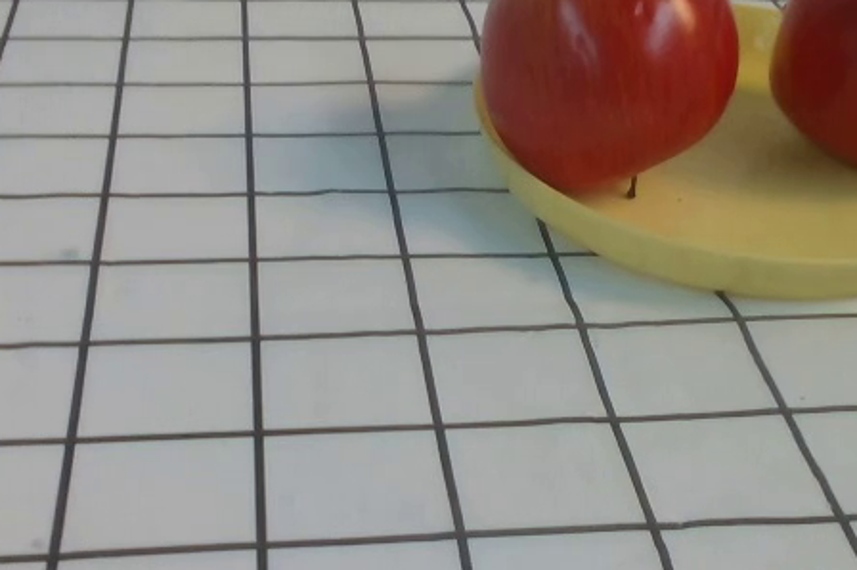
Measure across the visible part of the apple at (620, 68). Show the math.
Real size: about 7.9 cm
Opposite edges: (481, 68), (737, 68)
Size in pixels = 737 - 481 = 256 px
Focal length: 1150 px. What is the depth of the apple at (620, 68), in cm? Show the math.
Depth = focal length * real size / size in pixels = 1150 * 7.9 / 256 = 35.5 cm
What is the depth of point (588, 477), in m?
0.295
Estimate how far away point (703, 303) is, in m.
0.351
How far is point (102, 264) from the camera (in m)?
0.355
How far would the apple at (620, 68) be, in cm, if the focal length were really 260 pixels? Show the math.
Depth = focal length * real size / size in pixels = 260 * 7.9 / 256 = 8.0 cm
